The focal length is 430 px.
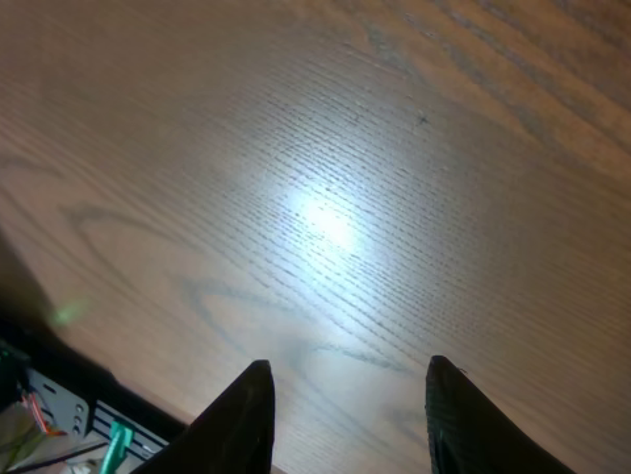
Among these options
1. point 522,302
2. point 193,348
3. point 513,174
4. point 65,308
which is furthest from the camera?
point 65,308

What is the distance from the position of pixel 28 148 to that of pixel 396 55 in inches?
11.55

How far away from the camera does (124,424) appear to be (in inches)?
16.78

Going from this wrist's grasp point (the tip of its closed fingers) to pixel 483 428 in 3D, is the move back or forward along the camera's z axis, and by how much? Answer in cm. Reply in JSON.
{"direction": "back", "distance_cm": 3.1}

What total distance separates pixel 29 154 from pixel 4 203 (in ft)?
0.21

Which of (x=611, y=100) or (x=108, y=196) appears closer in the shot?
(x=611, y=100)

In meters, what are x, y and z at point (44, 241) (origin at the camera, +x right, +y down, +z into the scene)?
(-0.235, 0.004, 0.387)

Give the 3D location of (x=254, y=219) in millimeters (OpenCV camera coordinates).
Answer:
(-41, -12, 298)

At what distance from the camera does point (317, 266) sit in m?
0.30

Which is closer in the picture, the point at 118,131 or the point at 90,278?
the point at 118,131

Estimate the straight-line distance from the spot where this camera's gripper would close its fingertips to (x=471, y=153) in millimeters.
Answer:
176

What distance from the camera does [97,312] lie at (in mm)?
402

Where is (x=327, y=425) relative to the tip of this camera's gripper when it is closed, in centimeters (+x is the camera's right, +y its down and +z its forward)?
(0.4, 12.5, 26.5)

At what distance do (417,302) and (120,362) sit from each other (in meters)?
0.30

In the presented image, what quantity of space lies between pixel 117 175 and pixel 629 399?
1.253 feet

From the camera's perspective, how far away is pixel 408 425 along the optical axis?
328mm

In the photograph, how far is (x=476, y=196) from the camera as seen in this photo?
0.24 meters

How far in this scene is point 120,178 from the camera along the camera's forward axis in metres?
0.33

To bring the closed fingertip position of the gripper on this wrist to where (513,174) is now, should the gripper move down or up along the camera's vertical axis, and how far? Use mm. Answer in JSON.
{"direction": "up", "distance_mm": 69}

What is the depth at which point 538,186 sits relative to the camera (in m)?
0.22

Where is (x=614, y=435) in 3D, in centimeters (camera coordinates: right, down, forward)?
(19.9, 13.2, 26.8)

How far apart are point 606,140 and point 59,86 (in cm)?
34.7

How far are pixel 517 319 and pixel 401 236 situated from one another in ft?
0.29

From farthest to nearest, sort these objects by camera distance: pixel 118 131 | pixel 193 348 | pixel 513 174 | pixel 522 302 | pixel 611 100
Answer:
pixel 193 348 > pixel 118 131 > pixel 522 302 > pixel 513 174 > pixel 611 100

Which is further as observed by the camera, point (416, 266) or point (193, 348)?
point (193, 348)

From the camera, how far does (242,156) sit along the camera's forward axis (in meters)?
0.28

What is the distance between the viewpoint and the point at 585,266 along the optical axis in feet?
0.76
